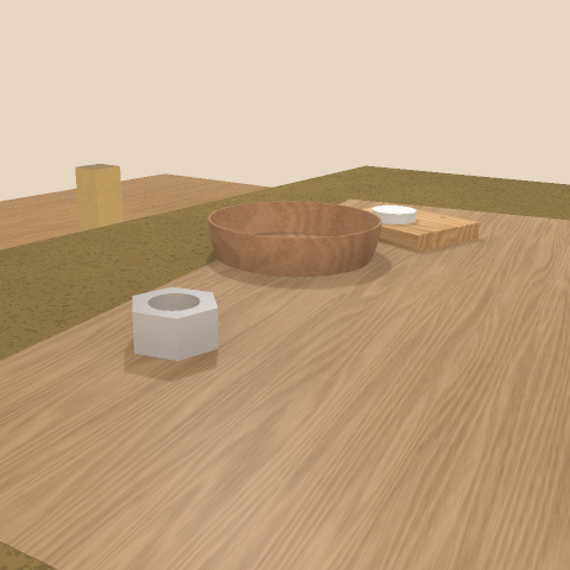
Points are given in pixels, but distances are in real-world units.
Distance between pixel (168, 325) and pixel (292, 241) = 5.4 in
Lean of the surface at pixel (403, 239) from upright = 0 deg
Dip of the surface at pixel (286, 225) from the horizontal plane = 75 deg
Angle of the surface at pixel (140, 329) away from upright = 0 deg
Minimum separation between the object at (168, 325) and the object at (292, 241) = 3.7 in
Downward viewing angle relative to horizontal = 18 deg
